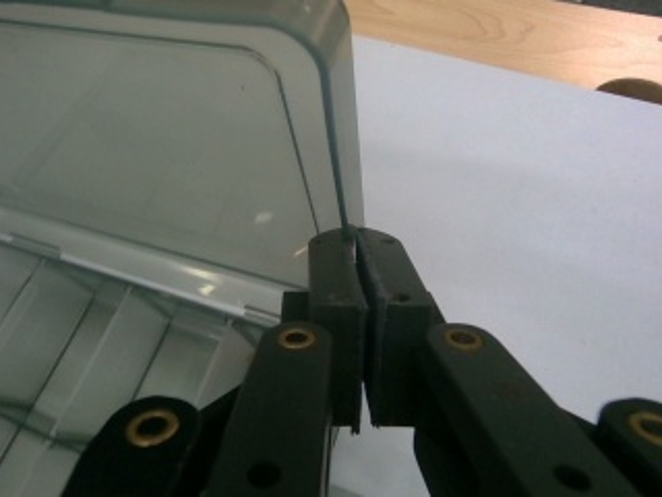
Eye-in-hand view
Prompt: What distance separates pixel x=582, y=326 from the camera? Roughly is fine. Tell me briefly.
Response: The z-distance from the camera to pixel x=582, y=326 is 8 inches.

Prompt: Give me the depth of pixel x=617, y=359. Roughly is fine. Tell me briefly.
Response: Pixel x=617, y=359 lies at roughly 8 inches from the camera.

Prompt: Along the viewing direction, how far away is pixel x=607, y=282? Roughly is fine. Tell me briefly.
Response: Pixel x=607, y=282 sits 8 inches from the camera.

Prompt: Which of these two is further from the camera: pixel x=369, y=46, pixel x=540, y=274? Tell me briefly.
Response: Given pixel x=369, y=46 and pixel x=540, y=274, the farther one from the lens is pixel x=369, y=46.

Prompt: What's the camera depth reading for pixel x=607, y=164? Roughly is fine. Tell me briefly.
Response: The range from the camera to pixel x=607, y=164 is 9 inches.

